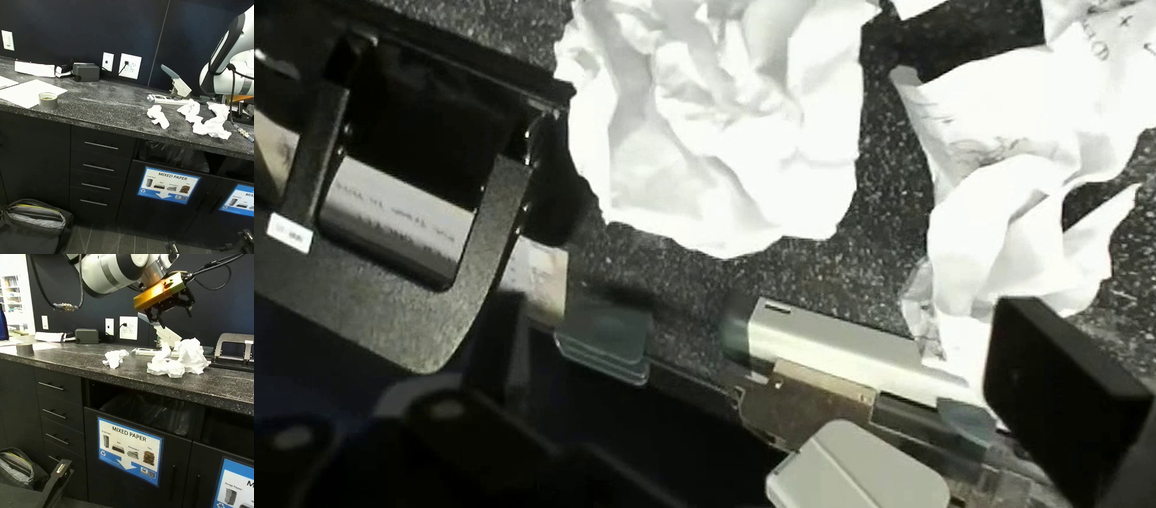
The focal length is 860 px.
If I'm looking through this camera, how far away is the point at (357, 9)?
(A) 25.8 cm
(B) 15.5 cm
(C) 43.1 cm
(C) 43.1 cm
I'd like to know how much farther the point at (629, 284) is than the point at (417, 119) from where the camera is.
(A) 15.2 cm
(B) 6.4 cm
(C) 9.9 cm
(C) 9.9 cm
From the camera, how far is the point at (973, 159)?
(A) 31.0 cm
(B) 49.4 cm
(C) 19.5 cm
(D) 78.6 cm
(A) 31.0 cm
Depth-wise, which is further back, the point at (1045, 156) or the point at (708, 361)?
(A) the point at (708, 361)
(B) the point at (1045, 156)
(A) the point at (708, 361)
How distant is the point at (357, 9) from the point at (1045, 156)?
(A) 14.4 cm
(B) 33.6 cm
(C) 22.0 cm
(B) 33.6 cm
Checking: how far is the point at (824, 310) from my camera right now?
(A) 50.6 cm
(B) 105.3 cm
(A) 50.6 cm
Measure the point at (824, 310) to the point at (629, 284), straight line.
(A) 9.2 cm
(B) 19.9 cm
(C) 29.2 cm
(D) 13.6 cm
(D) 13.6 cm
